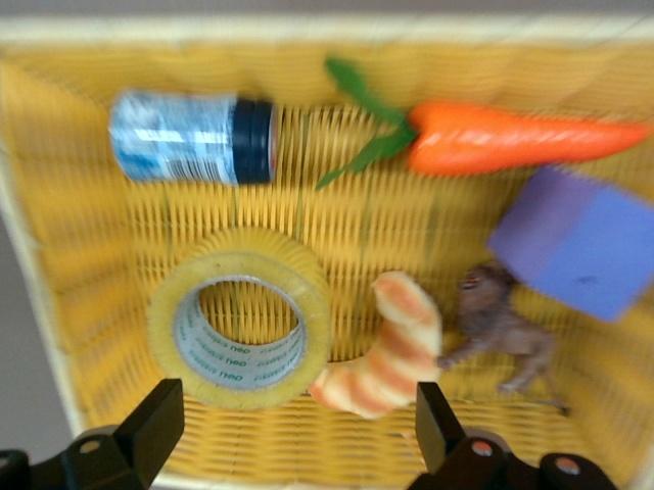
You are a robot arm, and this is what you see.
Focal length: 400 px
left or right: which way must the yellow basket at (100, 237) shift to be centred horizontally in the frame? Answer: right
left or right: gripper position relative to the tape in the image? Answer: right
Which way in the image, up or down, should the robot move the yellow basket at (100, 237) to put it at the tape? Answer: down
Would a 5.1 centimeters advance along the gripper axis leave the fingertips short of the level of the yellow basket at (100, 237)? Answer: yep
